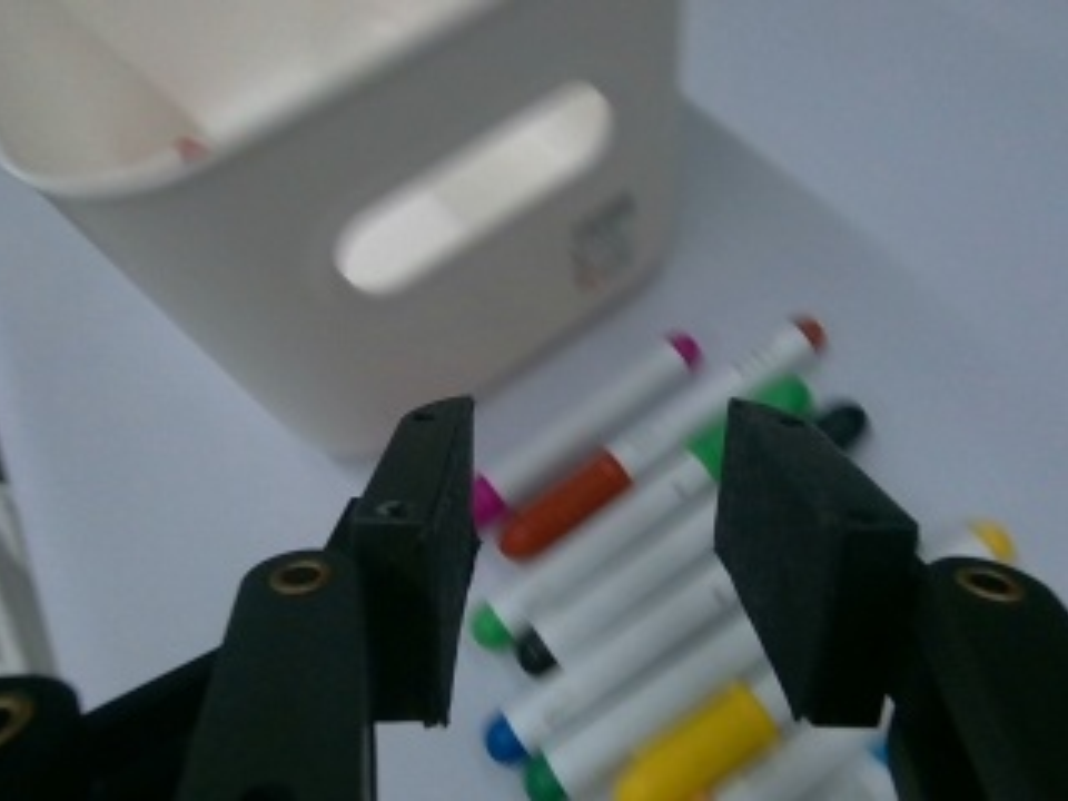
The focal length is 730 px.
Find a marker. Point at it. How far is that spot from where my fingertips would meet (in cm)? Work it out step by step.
Where the fingertips would meet: pixel (584, 443), depth ≈ 11.2 cm
Marker: pixel (652, 438), depth ≈ 24.3 cm
Ahead = object depth - fingertip depth = 24.3 - 11.2 = 13.1 cm
Right of the fingertips ≈ 3.3 cm
Down from the fingertips ≈ 0.6 cm
Total distance = sqrt(ahead^2 + right^2 + down^2) = sqrt(13.1^2 + 3.3^2 + 0.6^2) = 13.5 cm
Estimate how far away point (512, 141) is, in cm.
33.5
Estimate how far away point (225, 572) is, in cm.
25.8
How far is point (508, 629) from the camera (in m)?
0.222
